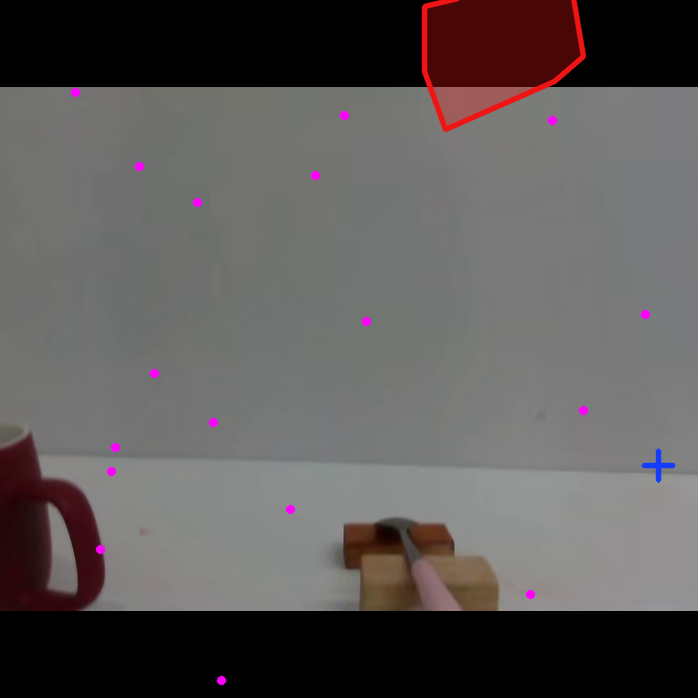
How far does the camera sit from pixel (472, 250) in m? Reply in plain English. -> The depth is 0.527 meters.
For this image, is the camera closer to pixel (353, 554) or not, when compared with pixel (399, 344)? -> yes
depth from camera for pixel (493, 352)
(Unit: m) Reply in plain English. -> 0.545 meters, roughly.
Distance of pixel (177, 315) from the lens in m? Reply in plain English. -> The camera is 0.545 meters from pixel (177, 315).
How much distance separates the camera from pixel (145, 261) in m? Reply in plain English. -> Estimated at 0.536 meters.
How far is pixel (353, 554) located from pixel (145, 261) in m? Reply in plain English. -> approx 0.303 meters
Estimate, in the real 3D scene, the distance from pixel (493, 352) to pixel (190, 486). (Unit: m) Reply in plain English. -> Looks like 0.262 meters.
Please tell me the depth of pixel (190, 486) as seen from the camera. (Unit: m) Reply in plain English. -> Close to 0.501 meters.
